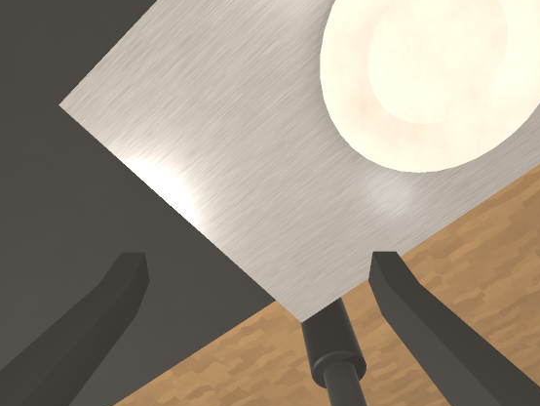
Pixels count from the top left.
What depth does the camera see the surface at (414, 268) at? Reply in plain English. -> I'd say 57.0 inches.
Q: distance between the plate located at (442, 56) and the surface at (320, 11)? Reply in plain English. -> Best guess: 5.8 inches.
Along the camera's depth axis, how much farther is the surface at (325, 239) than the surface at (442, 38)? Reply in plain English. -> It's 4.4 inches deeper.
